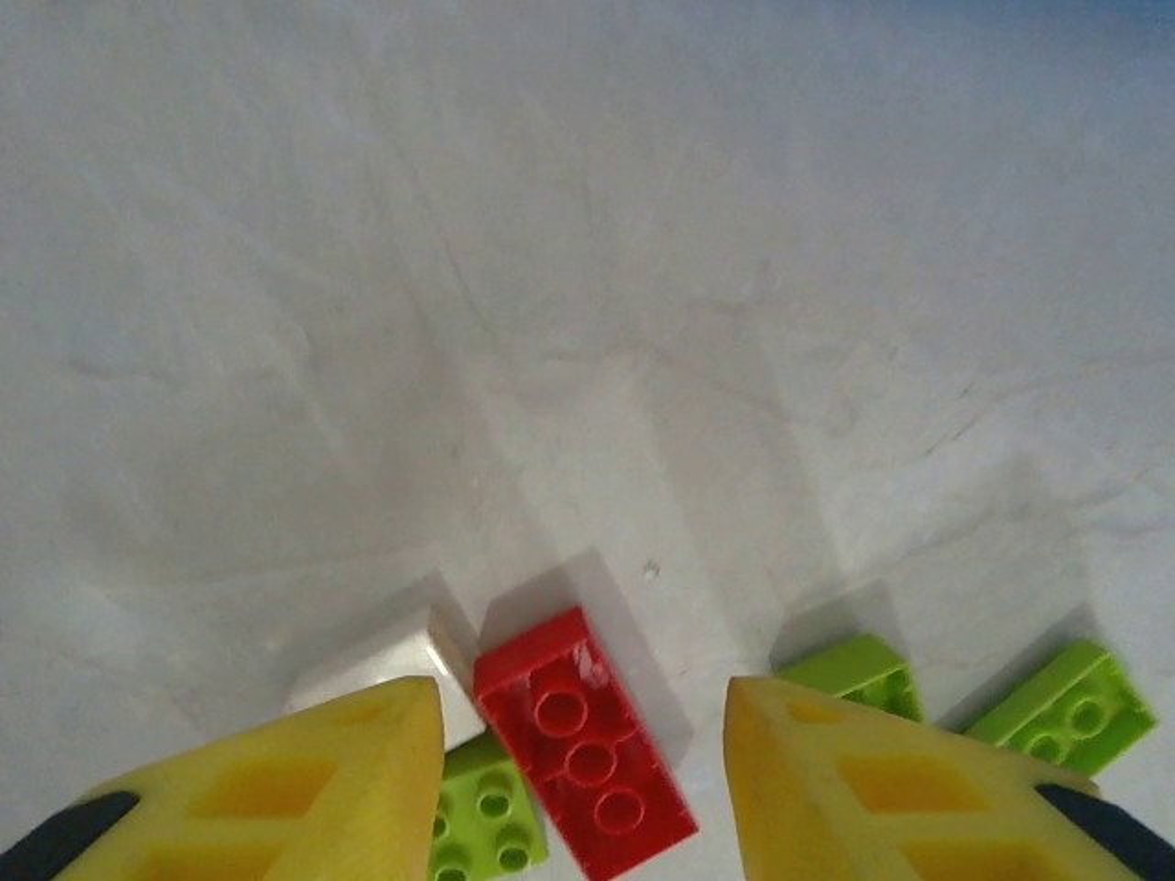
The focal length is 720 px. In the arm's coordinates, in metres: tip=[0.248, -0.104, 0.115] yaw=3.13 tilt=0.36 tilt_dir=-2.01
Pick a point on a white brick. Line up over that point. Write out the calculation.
White brick: at (377, 661)
Going straight down, the gripper lands at: (522, 531)
Offset right in the image ≈ -0.037 m
Offset up in the image ≈ -0.026 m
Image right, in the arm's axes = (cos(yaw), sin(yaw)) = (cos(3.13), sin(3.13)) = (-1.000, 0.012)
Image up, in the arm's axes = (-sin(yaw), cos(yaw)) = (-0.012, -1.000)
Move = offset right · image right + offset up · image up = -0.037 · (-1.000, 0.012) + (-0.026) · (-0.012, -1.000) = (0.037, 0.026) m
Target = tip + move = (0.248, -0.104) + (0.037, 0.026) = (0.285, -0.078) m
Length of the move = √(0.037² + 0.026²) = 0.045 m
Lined up to begin with (within 0.02 m)? 0.045 ≥ 0.02, so no
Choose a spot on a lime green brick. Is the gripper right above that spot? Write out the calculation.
Lime green brick: at (481, 826)
Going straight down, the gripper lands at: (522, 531)
Offset right in the image ≈ -0.013 m
Offset up in the image ≈ -0.072 m
Image right, in the arm's axes = (cos(yaw), sin(yaw)) = (cos(3.13), sin(3.13)) = (-1.000, 0.012)
Image up, in the arm's axes = (-sin(yaw), cos(yaw)) = (-0.012, -1.000)
Move = offset right · image right + offset up · image up = -0.013 · (-1.000, 0.012) + (-0.072) · (-0.012, -1.000) = (0.014, 0.072) m
Target = tip + move = (0.248, -0.104) + (0.014, 0.072) = (0.262, -0.032) m
Length of the move = √(0.014² + 0.072²) = 0.073 m
Lined up (within 0.02 m)? 0.073 ≥ 0.02, so no
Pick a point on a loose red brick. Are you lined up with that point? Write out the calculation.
Loose red brick: at (588, 744)
Going straight down, the gripper lands at: (522, 531)
Offset right in the image ≈ 0.015 m
Offset up in the image ≈ -0.052 m
Image right, in the arm's axes = (cos(yaw), sin(yaw)) = (cos(3.13), sin(3.13)) = (-1.000, 0.012)
Image up, in the arm's axes = (-sin(yaw), cos(yaw)) = (-0.012, -1.000)
Move = offset right · image right + offset up · image up = 0.015 · (-1.000, 0.012) + (-0.052) · (-0.012, -1.000) = (-0.014, 0.052) m
Target = tip + move = (0.248, -0.104) + (-0.014, 0.052) = (0.234, -0.052) m
Length of the move = √((-0.014)² + 0.052²) = 0.054 m
Lined up (within 0.02 m)? 0.054 ≥ 0.02, so no
